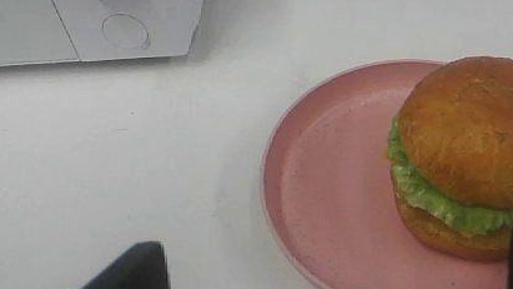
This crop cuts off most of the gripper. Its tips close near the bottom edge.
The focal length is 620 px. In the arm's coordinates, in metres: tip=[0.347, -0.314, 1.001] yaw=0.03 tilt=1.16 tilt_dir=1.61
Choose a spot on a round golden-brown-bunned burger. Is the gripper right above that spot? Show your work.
Round golden-brown-bunned burger: at (486, 158)
Going straight down, the gripper lands: below the picture
Gap right in the picture ~ 0.090 m
Gap up in the picture ~ 0.158 m
Picture right, in the arm's axes = (cos(yaw), sin(yaw)) = (cos(0.03), sin(0.03)) = (1.000, 0.030)
Picture up, in the arm's axes = (-sin(yaw), cos(yaw)) = (-0.030, 1.000)
Move = gap right * picture right + gap up * picture up = 0.090 * (1.000, 0.030) + 0.158 * (-0.030, 1.000) = (0.085, 0.161) m
Target = tip + move = (0.347, -0.314) + (0.085, 0.161) = (0.432, -0.153) m
Length of the move = sqrt(0.085**2 + 0.161**2) = 0.182 m
Lined up (within 0.02 m)? 0.182 >= 0.02, so no
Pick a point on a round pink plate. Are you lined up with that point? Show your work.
Round pink plate: at (327, 202)
Going straight down, the gripper lands: below the picture
Gap right in the picture ~ 0.006 m
Gap up in the picture ~ 0.196 m
Picture right, in the arm's axes = (cos(yaw), sin(yaw)) = (cos(0.03), sin(0.03)) = (1.000, 0.030)
Picture up, in the arm's axes = (-sin(yaw), cos(yaw)) = (-0.030, 1.000)
Move = gap right * picture right + gap up * picture up = 0.006 * (1.000, 0.030) + 0.196 * (-0.030, 1.000) = (0.000, 0.196) m
Target = tip + move = (0.347, -0.314) + (0.000, 0.196) = (0.347, -0.118) m
Length of the move = sqrt(0.000**2 + 0.196**2) = 0.196 m
Lined up (within 0.02 m)? 0.196 >= 0.02, so no
